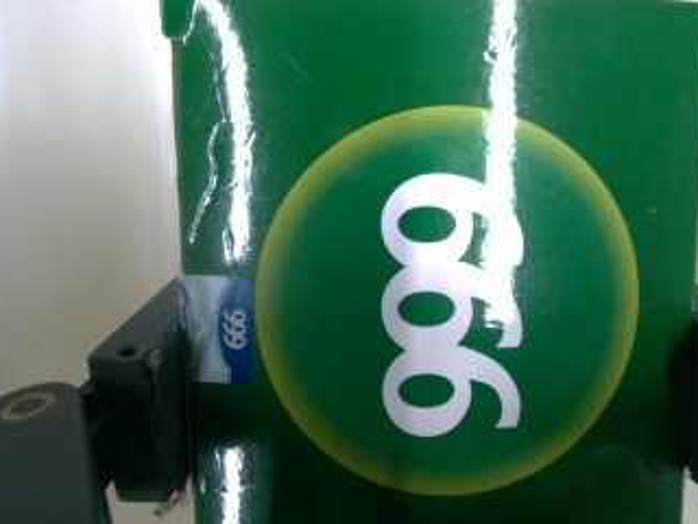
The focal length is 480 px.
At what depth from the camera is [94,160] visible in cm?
15.9

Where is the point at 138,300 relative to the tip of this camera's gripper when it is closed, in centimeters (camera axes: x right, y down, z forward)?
(-9.0, 0.7, 5.9)

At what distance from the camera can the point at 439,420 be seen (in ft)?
0.237

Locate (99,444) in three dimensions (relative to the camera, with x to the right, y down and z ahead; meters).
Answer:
(-0.035, 0.026, 0.069)

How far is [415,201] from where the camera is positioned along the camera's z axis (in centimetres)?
6.9

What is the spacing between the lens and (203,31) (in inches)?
2.69

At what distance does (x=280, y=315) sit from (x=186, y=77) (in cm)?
3.7

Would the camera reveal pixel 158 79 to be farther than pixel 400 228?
Yes

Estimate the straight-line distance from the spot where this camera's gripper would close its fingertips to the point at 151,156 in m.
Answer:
0.103

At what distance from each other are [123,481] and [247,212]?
0.044 m

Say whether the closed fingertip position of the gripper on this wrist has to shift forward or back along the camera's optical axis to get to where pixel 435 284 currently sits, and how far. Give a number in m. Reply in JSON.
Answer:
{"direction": "back", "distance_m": 0.041}

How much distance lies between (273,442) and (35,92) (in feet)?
0.460

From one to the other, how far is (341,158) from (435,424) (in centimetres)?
4.3

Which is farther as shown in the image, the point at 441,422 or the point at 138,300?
the point at 138,300

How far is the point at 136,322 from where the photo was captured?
7.6cm

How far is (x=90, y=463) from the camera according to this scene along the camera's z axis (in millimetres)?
55

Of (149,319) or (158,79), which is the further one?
(158,79)

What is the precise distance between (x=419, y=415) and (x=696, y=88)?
64 millimetres

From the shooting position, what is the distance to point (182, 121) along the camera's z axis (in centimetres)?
7.0

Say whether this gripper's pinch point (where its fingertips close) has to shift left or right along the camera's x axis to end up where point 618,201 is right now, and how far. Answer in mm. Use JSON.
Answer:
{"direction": "right", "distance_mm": 23}

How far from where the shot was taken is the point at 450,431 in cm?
7.2

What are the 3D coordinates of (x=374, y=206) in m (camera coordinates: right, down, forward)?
(0.004, -0.008, 0.069)

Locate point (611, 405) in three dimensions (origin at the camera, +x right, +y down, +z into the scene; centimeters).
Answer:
(4.1, 2.3, 7.1)

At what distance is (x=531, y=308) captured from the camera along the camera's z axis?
70 millimetres
